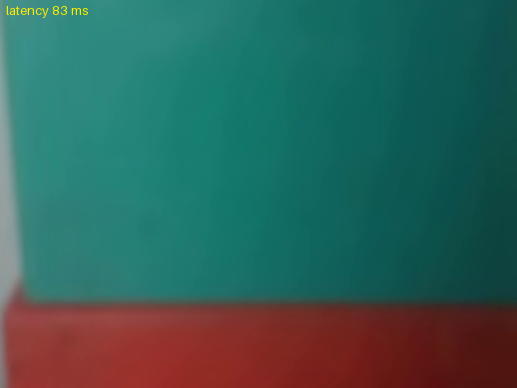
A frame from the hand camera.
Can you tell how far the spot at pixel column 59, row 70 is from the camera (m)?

About 0.080 m

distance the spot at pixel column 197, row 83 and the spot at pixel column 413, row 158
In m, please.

About 0.017 m

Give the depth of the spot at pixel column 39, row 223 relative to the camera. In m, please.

About 0.084 m

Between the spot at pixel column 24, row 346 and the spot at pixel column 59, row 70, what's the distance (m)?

About 0.023 m

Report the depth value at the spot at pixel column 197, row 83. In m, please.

About 0.080 m

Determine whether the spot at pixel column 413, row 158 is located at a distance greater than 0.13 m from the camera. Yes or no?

No

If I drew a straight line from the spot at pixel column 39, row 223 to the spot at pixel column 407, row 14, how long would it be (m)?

About 0.031 m

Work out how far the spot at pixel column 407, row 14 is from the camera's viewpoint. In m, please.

About 0.079 m

